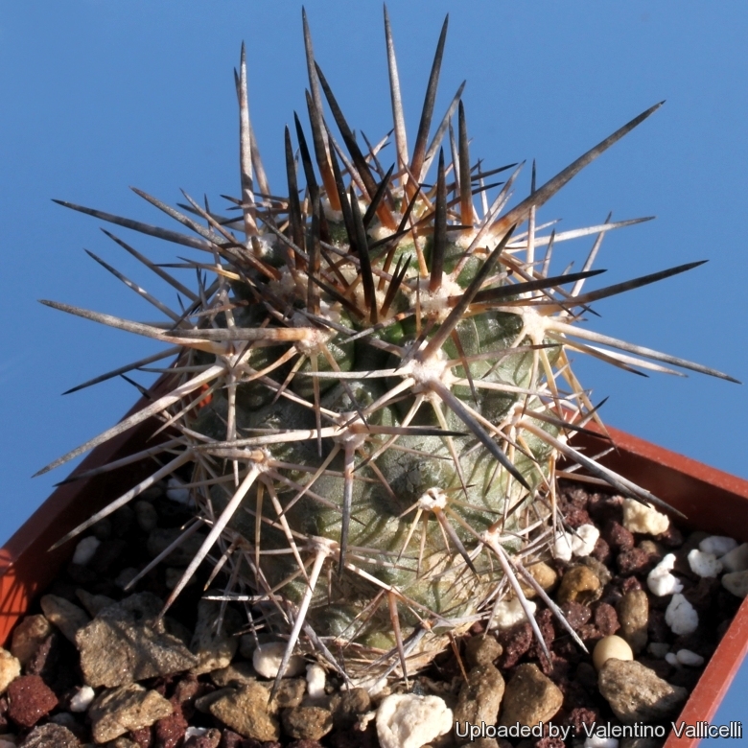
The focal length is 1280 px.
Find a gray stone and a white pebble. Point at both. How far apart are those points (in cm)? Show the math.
Gray stone: at (130, 644), depth ≈ 13.7 cm
White pebble: at (274, 659), depth ≈ 13.6 cm
Offset across the image ≈ 1.5 cm
Depth offset = 13.7 - 13.6 = 0.1 cm
Distance = √(offset across the image² + depth offset²) = √(1.5² + 0.1²) = 1.5 cm
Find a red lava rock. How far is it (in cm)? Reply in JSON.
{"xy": [30, 700], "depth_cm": 13.6}
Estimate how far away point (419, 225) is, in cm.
11.2
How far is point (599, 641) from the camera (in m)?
0.14
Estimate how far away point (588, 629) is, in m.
0.14
